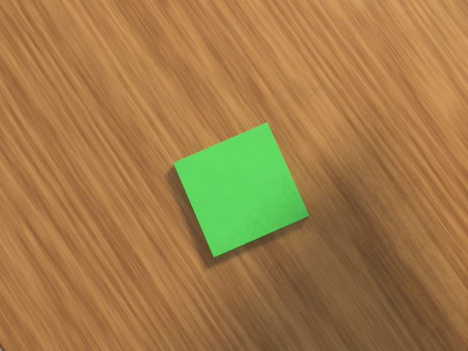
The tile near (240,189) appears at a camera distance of 18.3 in.
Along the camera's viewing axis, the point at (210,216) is 18.2 in out.
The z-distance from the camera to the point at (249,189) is 18.3 in.
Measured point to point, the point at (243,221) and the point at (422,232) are 4.2 in apart.
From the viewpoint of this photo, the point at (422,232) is 18.3 in away.
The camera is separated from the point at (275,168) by 18.4 in.
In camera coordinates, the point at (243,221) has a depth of 18.2 in.
